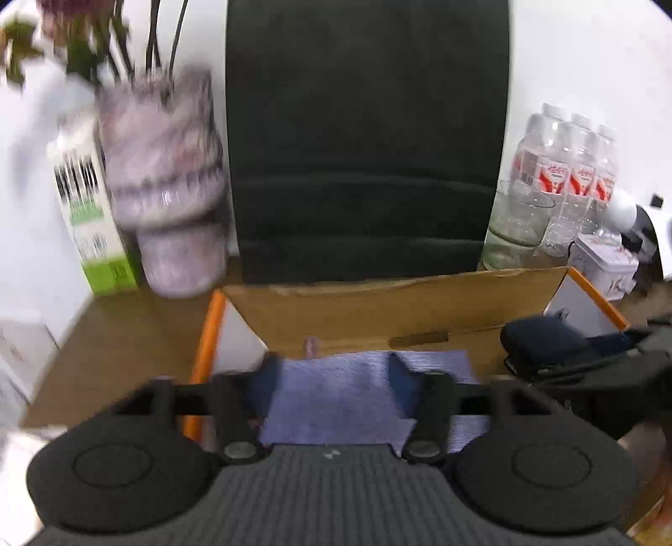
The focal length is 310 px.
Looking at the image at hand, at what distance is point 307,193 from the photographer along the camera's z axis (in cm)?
27.2

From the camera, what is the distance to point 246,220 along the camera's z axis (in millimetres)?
282

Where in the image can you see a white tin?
(605, 265)

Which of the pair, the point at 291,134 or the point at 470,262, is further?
the point at 470,262

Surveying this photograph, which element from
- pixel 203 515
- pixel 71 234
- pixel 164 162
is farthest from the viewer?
pixel 71 234

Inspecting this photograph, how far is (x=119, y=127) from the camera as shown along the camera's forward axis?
20.2 cm

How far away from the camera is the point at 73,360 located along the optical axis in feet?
0.772

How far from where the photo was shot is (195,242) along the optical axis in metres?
0.302

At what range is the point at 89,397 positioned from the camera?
0.668 ft

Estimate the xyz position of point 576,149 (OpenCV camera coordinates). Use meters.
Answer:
(0.350, -0.191, 0.323)

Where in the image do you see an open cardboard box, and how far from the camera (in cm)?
(378, 289), 23.3 cm

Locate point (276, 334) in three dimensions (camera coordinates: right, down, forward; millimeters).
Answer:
(-46, 43, 249)

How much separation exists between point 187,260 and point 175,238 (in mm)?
28

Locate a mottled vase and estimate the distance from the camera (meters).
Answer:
(167, 188), 0.246 meters

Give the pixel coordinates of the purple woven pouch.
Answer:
(361, 399)

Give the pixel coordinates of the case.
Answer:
[542, 340]

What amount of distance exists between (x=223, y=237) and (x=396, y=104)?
233mm

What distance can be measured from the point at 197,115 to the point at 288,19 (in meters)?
0.117

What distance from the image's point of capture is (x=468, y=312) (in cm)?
25.8

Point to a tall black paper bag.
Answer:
[366,146]

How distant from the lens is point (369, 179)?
26.7cm

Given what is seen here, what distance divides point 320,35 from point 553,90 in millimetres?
337

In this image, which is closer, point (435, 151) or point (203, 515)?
point (203, 515)
